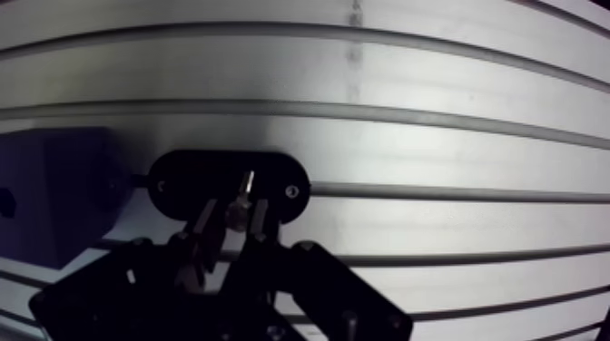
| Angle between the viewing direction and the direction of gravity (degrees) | 11 deg |
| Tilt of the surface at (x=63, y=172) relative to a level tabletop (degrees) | 89 deg |
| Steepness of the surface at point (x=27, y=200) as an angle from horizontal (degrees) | 1 deg |
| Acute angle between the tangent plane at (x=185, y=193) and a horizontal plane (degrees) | 2 deg |
